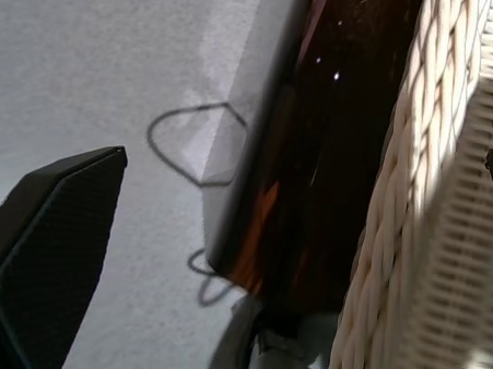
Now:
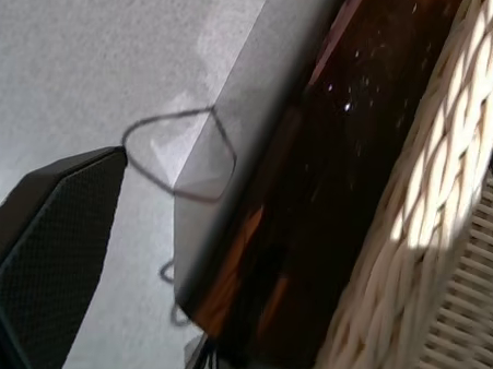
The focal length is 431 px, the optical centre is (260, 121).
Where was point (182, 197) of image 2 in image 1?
[209, 188]
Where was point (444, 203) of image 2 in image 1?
[428, 131]
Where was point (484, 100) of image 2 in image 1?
[452, 30]
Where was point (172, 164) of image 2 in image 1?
[197, 158]
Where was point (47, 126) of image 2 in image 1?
[74, 139]
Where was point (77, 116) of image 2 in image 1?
[100, 125]
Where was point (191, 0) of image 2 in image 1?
out of view
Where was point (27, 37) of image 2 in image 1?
[44, 58]
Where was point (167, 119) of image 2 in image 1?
[186, 116]
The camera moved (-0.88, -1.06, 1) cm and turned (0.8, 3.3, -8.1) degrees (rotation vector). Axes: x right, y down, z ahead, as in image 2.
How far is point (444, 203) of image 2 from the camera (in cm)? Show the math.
Match in image 1: (428, 131)
Lens distortion: small
Corrected for the turn = (428, 131) rotated by (-0.8, -3.3, 8.1) degrees = (397, 158)
Shift in x = 397 - 444 = -47 px
Pixels from centre = 397 - 260 = 137 px
Depth = (focal length * move right - pixels from centre * move ahead) / shift = (431 * (-0.88) - 137 * 1) / (-47) = (-379.28 - 137) / (-47) = -516.28 / (-47) = 11.0 cm
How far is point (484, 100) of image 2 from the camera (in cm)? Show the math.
Match in image 1: (452, 30)
Lens distortion: small
Corrected for the turn = (452, 30) rotated by (-0.8, -3.3, 8.1) degrees = (433, 64)
Shift in x = 433 - 484 = -51 px
Pixels from centre = 433 - 260 = 173 px
Depth = (focal length * move right - pixels from centre * move ahead) / shift = (431 * (-0.88) - 173 * 1) / (-51) = (-379.28 - 173) / (-51) = -552.28 / (-51) = 10.8 cm
